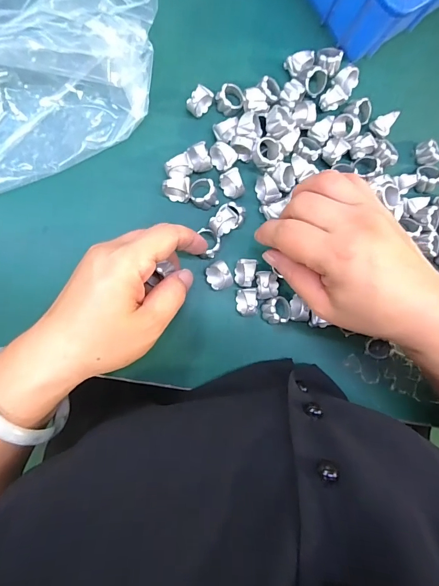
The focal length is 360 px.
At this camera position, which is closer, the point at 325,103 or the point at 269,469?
the point at 269,469

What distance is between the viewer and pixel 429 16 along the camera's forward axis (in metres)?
0.31

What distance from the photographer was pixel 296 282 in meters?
0.24

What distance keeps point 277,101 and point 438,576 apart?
0.30 m

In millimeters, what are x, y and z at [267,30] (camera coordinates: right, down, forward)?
(41, -224, 296)

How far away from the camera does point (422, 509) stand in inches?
6.67

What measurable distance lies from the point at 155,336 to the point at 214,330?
7.3cm

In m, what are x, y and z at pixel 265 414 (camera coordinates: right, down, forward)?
(0.026, 0.069, 0.209)

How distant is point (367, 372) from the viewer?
30.3 centimetres

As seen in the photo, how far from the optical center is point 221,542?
0.15 m

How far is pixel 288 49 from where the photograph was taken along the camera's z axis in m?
0.29

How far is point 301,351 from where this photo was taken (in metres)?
0.29

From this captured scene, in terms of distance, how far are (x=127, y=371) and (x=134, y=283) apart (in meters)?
0.10

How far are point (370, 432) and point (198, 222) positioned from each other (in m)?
0.19

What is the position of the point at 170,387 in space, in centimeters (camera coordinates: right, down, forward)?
(-3.8, 7.3, 28.3)

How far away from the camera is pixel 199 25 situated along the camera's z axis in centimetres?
28.9

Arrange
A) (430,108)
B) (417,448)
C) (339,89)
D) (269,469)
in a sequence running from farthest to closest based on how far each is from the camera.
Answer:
(430,108), (339,89), (417,448), (269,469)

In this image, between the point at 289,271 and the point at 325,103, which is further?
the point at 325,103

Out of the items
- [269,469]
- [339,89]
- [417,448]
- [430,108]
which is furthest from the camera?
[430,108]

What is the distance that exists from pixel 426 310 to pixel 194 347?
16.2 cm

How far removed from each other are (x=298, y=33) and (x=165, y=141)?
0.493ft

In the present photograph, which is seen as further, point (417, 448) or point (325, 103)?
point (325, 103)

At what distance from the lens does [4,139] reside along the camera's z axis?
0.870 ft
